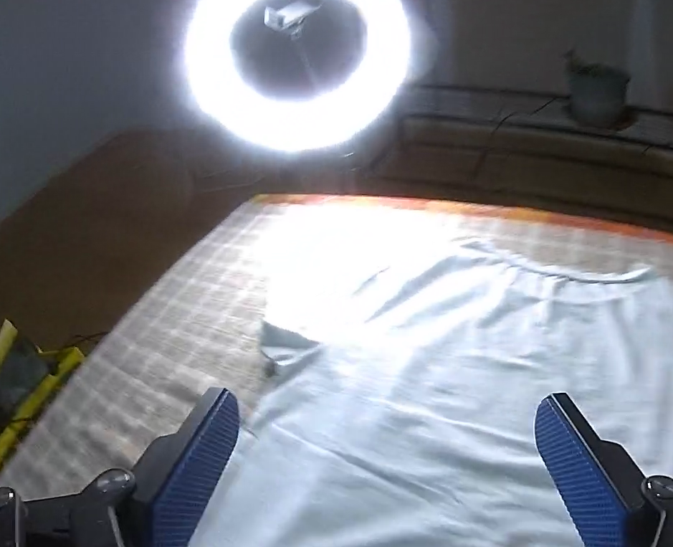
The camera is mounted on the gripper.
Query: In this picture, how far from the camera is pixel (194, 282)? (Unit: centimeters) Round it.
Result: Close to 54 centimeters.
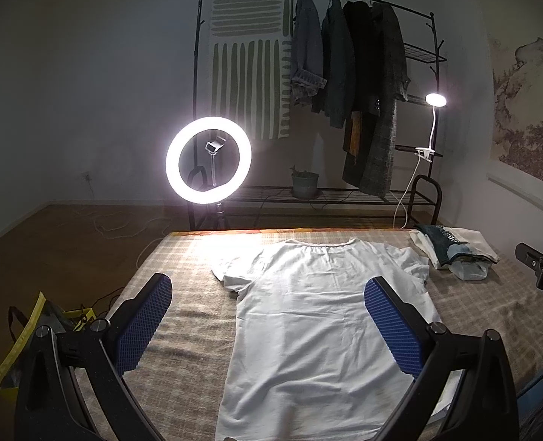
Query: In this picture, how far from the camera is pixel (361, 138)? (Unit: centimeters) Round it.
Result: Close to 102 centimeters.
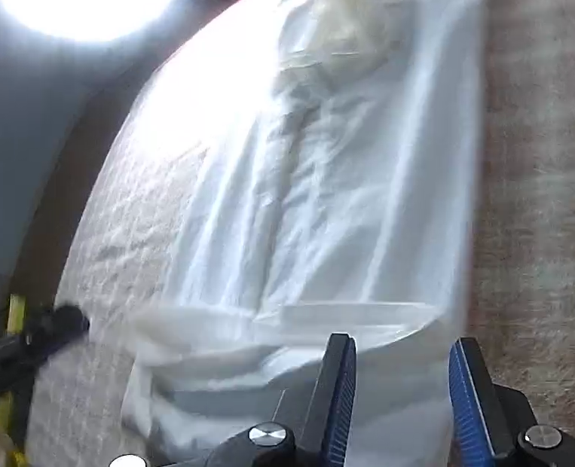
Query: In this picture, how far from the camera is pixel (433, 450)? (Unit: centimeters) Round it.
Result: Close to 13 centimeters.
